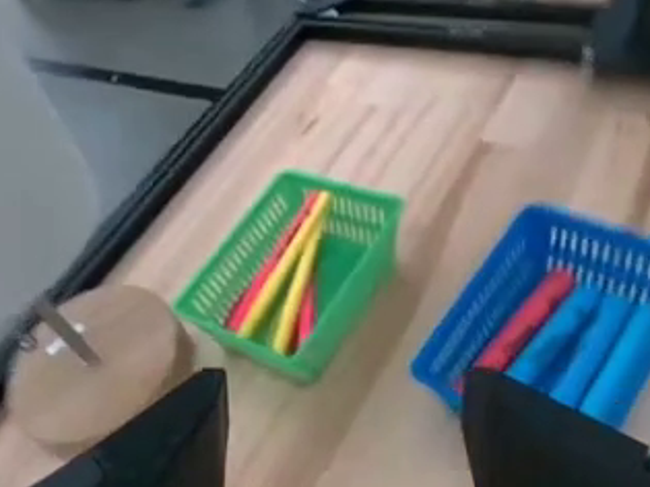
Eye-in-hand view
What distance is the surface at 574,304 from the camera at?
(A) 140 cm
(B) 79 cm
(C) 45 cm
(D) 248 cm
C
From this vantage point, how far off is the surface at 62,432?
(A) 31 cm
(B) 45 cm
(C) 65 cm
B
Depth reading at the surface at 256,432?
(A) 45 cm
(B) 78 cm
A
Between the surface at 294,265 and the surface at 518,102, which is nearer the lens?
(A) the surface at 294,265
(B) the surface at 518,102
A
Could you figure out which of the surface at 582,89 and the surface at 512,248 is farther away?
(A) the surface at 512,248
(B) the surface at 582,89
B
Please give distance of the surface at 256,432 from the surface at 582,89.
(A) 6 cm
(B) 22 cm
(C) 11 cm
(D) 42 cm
D
